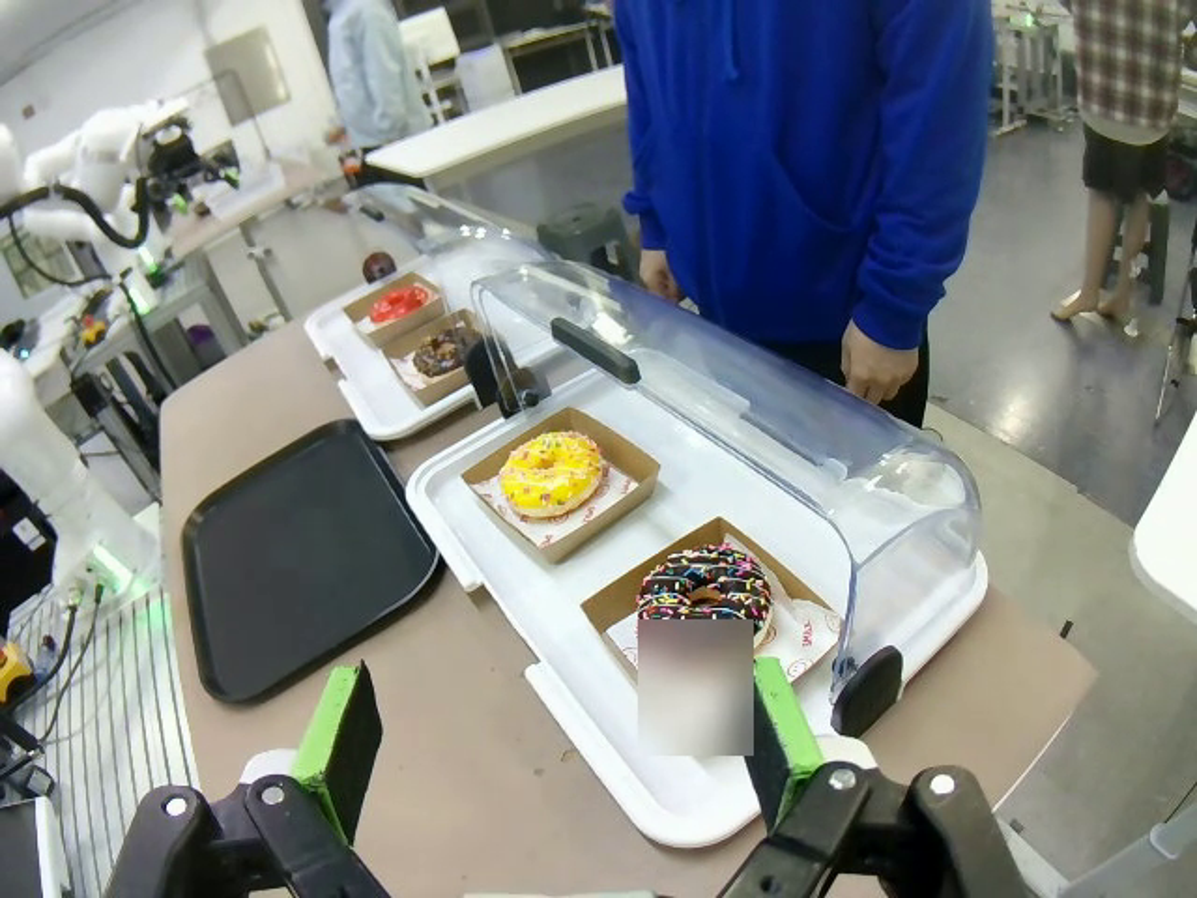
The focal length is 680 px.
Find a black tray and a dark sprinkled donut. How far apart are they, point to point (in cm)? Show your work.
Black tray: pixel (302, 550), depth ≈ 64.2 cm
Dark sprinkled donut: pixel (707, 580), depth ≈ 45.6 cm
Difference in the image plane ≈ 37.8 cm
Depth difference = 64.2 - 45.6 = 18.6 cm
Total distance = √(difference in the image plane² + depth difference²) = √(37.8² + 18.6²) = 42.1 cm
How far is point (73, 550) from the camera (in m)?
0.813
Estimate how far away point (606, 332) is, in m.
0.470
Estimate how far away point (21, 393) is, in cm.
64.7
